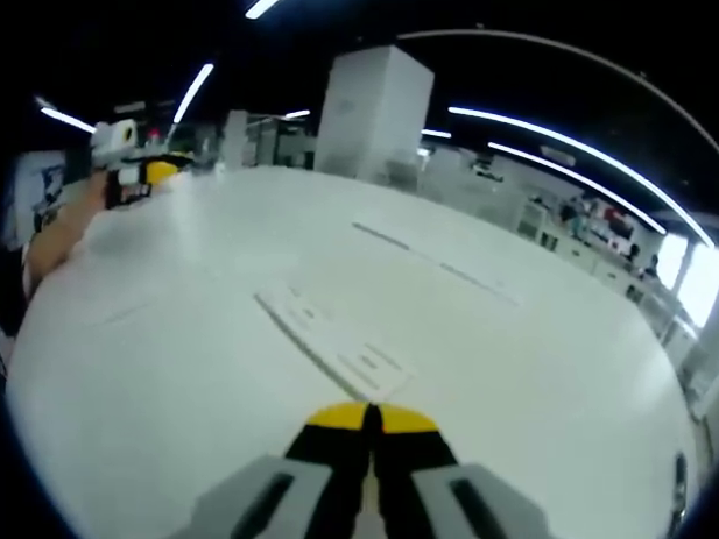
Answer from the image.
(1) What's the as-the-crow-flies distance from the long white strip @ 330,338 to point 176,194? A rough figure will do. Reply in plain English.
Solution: Straight line: 0.73 meters.
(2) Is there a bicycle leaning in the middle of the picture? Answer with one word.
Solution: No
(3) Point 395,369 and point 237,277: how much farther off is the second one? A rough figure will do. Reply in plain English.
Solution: 0.07 meters, approximately.
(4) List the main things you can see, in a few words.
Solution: White table, flat labelled item, gripper, arm, pillar, lights
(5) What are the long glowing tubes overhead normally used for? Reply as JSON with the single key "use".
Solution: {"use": "lighting the room"}
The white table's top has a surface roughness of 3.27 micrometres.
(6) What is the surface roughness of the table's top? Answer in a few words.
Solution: 3.27 micrometres
